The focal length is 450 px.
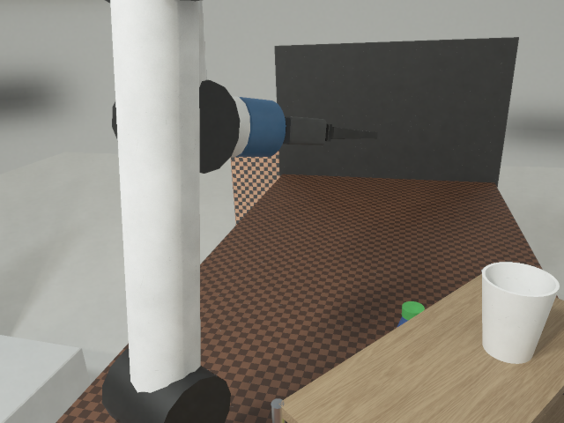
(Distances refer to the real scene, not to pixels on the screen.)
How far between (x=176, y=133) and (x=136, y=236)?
0.095 meters

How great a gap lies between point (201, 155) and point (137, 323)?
0.551ft

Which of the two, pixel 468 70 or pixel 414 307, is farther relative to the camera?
pixel 468 70

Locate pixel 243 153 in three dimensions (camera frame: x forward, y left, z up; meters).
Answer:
(0.504, 0.043, 0.065)

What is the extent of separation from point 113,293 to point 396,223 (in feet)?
6.197

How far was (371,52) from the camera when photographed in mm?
1487

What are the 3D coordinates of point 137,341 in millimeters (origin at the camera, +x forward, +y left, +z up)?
(410, 132, -119)

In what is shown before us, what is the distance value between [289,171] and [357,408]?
4.363 ft

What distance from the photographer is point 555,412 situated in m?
0.593

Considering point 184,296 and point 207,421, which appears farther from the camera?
point 207,421

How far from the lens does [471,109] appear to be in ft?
4.822

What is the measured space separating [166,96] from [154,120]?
2.1cm

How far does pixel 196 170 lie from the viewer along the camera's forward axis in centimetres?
39.0

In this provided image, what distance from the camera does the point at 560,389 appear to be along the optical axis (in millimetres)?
444

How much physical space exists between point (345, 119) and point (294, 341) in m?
1.005

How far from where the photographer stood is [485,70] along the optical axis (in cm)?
141.9

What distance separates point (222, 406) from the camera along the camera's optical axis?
1.499ft

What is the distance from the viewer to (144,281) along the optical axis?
1.278 ft

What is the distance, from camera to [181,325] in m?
0.409

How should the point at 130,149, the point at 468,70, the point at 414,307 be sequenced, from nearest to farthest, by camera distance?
the point at 130,149 → the point at 414,307 → the point at 468,70

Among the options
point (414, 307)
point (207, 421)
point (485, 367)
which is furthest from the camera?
point (414, 307)

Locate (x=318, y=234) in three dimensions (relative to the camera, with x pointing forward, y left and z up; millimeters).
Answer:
(1185, -97, -62)

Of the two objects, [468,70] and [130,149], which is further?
[468,70]
